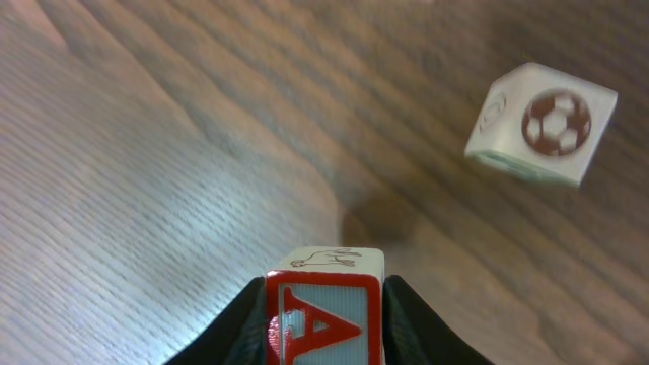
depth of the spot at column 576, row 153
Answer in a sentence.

In this image, the depth of the spot at column 576, row 153 is roughly 104 millimetres.

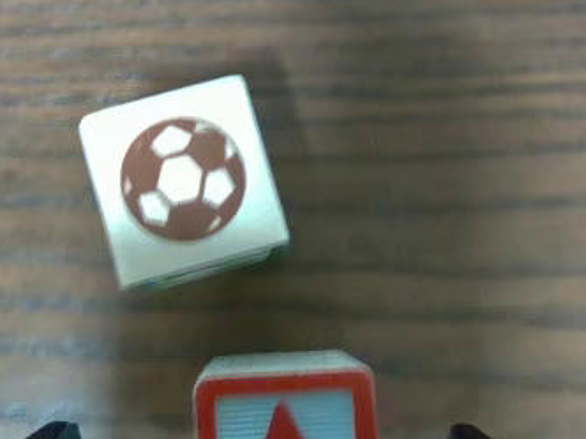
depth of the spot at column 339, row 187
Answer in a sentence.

In this image, the depth of the spot at column 339, row 187 is roughly 129 millimetres.

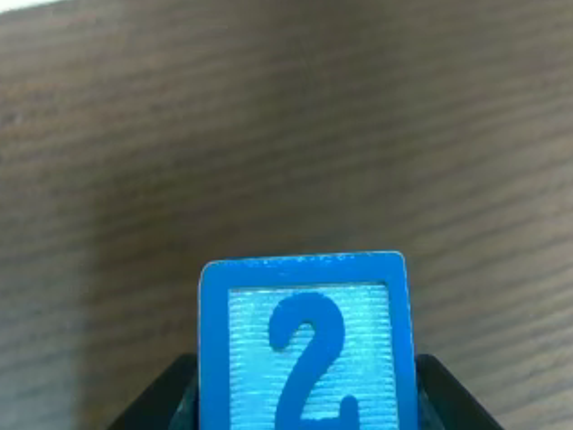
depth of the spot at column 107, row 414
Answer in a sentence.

In this image, the depth of the spot at column 107, row 414 is roughly 113 millimetres.

